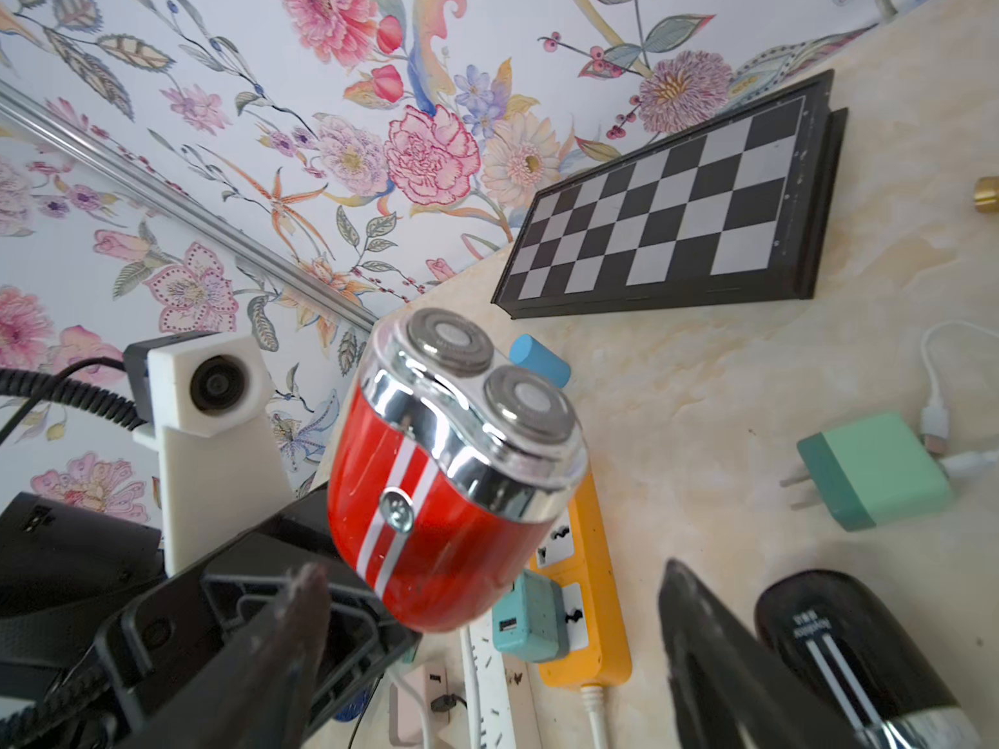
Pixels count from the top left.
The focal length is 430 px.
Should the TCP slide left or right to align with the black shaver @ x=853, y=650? right
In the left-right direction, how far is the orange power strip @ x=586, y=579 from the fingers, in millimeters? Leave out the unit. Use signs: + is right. 59
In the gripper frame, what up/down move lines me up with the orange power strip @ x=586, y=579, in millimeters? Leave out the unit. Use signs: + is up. -163
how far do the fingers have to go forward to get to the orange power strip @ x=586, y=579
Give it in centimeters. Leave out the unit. 12.6
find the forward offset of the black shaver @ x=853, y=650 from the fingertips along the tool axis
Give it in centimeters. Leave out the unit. 4.7
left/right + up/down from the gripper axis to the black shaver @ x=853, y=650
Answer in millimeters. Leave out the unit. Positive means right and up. (149, -98)
